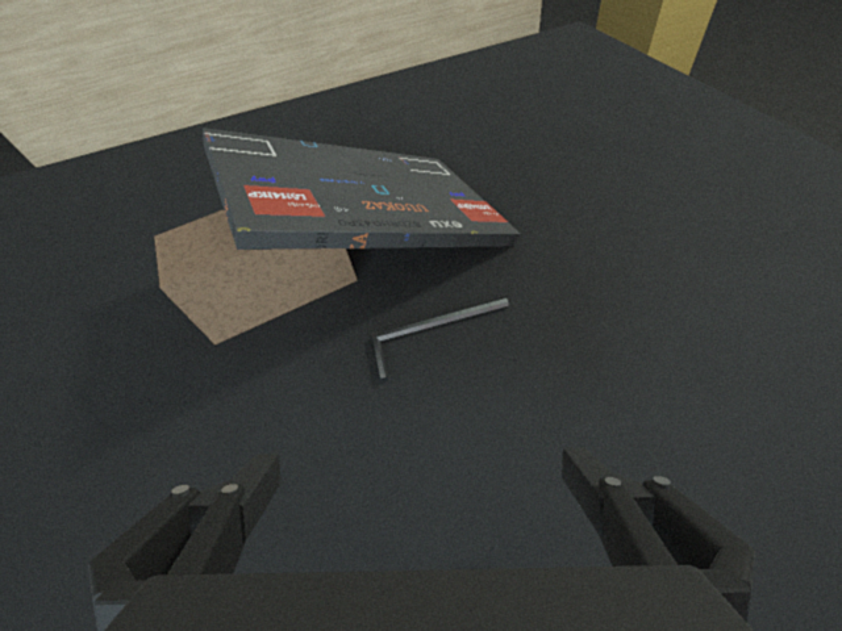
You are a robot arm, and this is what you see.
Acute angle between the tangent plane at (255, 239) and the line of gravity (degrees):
0°
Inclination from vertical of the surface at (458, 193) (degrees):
63°
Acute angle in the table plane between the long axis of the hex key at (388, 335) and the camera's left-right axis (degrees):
14°
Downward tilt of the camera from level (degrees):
52°
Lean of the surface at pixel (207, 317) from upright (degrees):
0°
